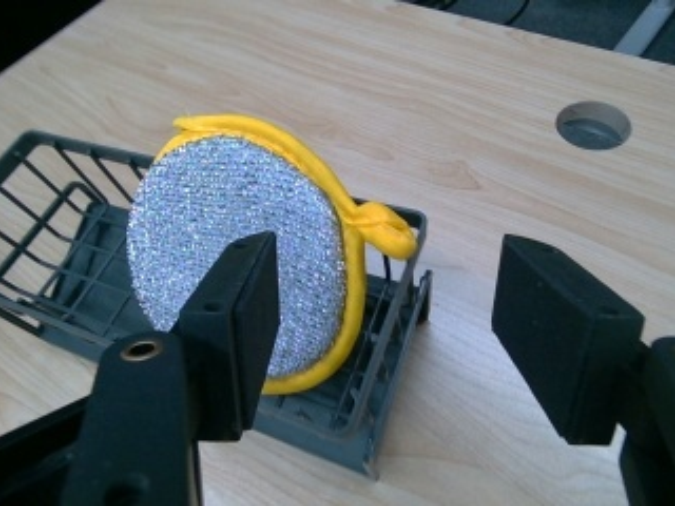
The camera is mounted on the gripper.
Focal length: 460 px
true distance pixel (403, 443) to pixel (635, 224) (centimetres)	19
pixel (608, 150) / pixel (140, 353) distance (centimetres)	33
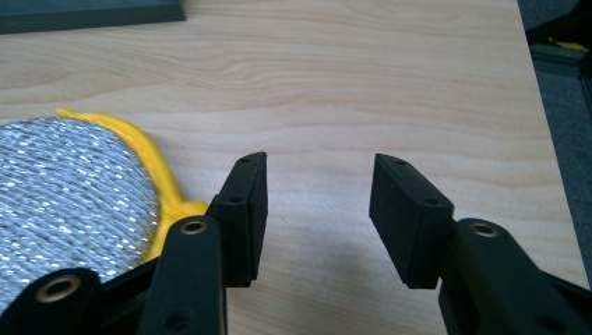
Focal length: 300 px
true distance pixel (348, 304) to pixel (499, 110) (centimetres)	13
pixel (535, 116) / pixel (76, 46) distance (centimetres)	28
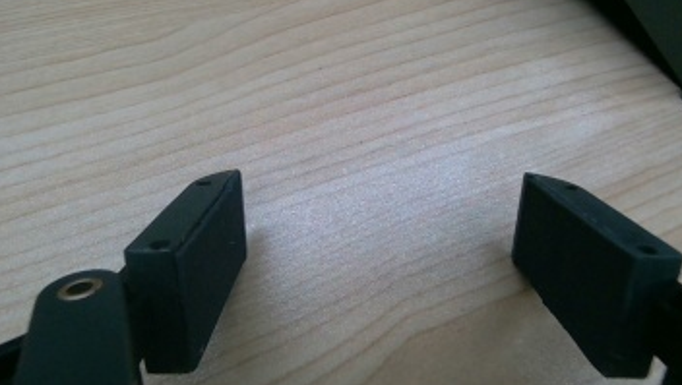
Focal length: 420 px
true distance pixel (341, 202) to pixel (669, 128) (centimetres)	10
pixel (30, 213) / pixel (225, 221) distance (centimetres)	7
